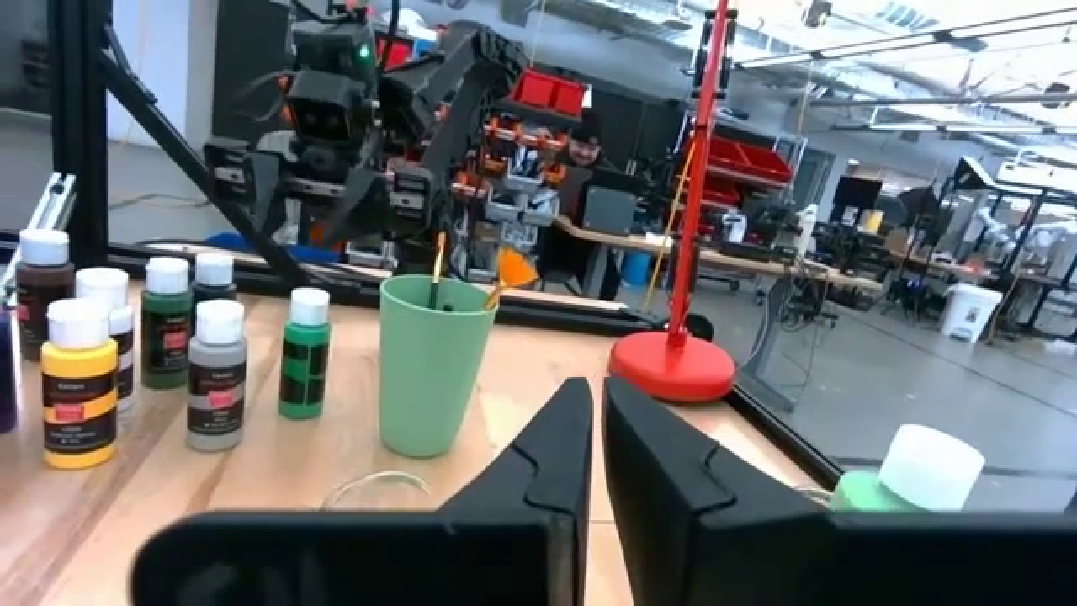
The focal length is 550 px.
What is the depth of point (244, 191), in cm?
46.5
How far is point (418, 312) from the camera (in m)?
0.360
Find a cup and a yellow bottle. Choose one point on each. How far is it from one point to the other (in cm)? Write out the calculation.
Cup: at (431, 345), depth ≈ 36.9 cm
Yellow bottle: at (79, 361), depth ≈ 30.8 cm
Offset across the image ≈ 18.8 cm
Depth offset = 36.9 - 30.8 = 6.1 cm
Straight-line distance = √(offset across the image² + depth offset²) = √(18.8² + 6.1²) = 19.8 cm
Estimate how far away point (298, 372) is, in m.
0.407
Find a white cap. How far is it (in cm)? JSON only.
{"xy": [933, 465], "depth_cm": 19.5}
